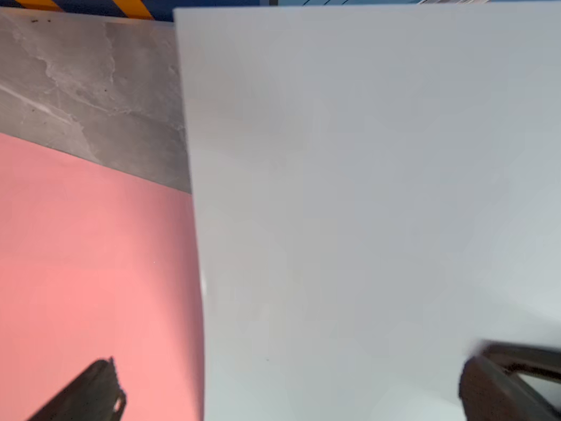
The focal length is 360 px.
(1) How far forward must the end effector still travel before its fingertips draw even with the paper located at (437, 160) in m?
Solution: 0.073
(2) Where does the paper located at (437, 160) sit laterally compared with the fingertips in m? Use signs: + is left.
Solution: -0.060
(3) In the gripper frame, how far must I translate up or down so I'm aligned with the paper located at (437, 160) in m? Count down as positive.
Solution: -0.025
